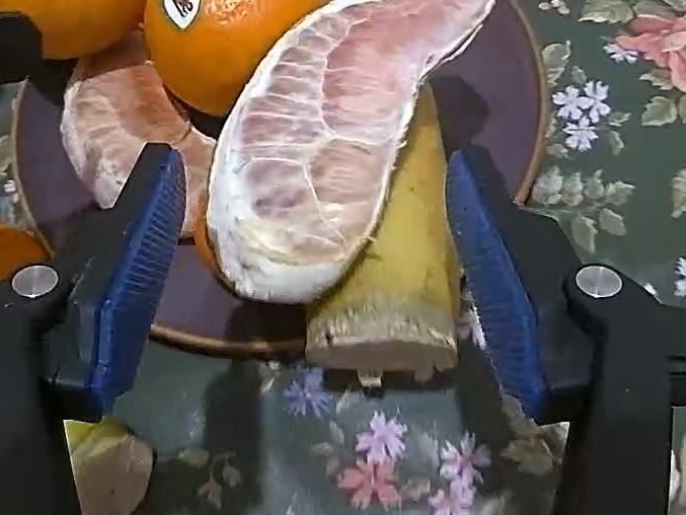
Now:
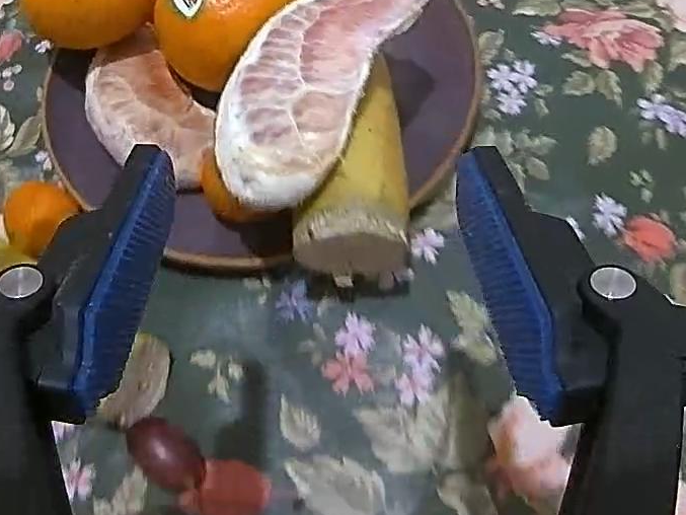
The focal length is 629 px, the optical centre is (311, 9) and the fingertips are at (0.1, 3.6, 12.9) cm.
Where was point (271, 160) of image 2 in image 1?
[278, 241]
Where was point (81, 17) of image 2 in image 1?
[55, 20]
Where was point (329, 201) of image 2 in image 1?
[356, 294]
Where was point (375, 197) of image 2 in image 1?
[416, 291]
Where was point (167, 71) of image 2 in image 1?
[161, 88]
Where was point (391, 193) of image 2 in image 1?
[437, 282]
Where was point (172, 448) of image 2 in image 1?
out of view
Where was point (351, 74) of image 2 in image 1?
[389, 116]
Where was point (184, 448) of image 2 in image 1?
out of view
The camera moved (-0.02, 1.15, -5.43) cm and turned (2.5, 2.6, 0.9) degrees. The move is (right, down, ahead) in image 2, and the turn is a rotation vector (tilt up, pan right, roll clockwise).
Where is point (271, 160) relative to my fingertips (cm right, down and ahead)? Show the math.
Match in image 1: (278, 241)
Lens distortion: small
With the camera's turn undone = (278, 241) rotated by (-2.5, -2.6, -0.9) degrees = (252, 274)
Shift in y = 274 - 160 = 114 px
Pixels from centre = 274 - 9 = 265 px
Depth = (focal length · move down - pixels from centre · move ahead) / shift = (629 · 1.15 - 265 · (-5.43)) / 114 = (723.35 - (-1438.95)) / 114 = 2162.3 / 114 = 19.0 cm
Right of the camera = (x - centre x) · depth / focal length = (271 - 311) · 19.0 / 629 = -1.2 cm
Down from the camera = (y - centre y) · depth / focal length = (160 - 9) · 19.0 / 629 = 4.6 cm
From the fingertips = (right, down, depth) - fingertips = (-1.2, 4.6, 19.0) - (0.1, 3.6, 12.9) = (-1.3, 1.0, 6.1) cm
Would closing now pinch that exact spot? no
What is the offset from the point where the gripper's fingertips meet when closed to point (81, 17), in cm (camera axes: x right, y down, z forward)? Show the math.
Match in image 1: (55, 20)
Lens distortion: large, but it has little effect on this depth
With the camera's turn undone = (55, 20) rotated by (-2.5, -2.6, -0.9) degrees = (21, 52)
Shift in x = 21 - 81 = -60 px
Pixels from centre = 21 - 311 = -290 px
Depth = (focal length · move right - pixels from centre · move ahead) / shift = (629 · (-0.02) - (-290) · (-5.43)) / (-60) = (-12.58 - 1574.7) / (-60) = -1587.28 / (-60) = 26.5 cm
Right of the camera ≈ -10.2 cm
Down from the camera ≈ 0.4 cm
From the fingertips = (right, down, depth) - fingertips = (-10.2, 0.4, 26.5) - (0.1, 3.6, 12.9) = (-10.3, -3.2, 13.6) cm
Would closing now pinch that exact spot? no
